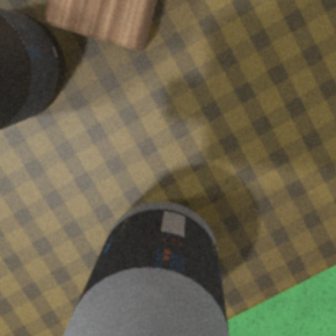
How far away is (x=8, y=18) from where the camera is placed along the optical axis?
0.735ft

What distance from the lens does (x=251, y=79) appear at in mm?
281

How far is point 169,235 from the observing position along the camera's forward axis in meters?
0.241

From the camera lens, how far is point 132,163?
291 mm

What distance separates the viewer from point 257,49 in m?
0.279
